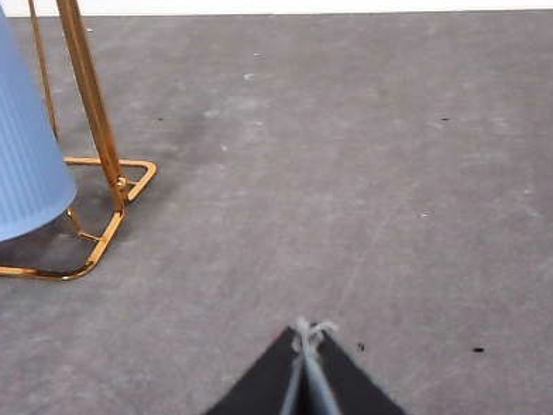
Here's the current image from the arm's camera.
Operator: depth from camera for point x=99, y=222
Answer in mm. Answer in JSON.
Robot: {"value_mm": 392}
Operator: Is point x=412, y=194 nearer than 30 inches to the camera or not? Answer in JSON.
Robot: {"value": true}
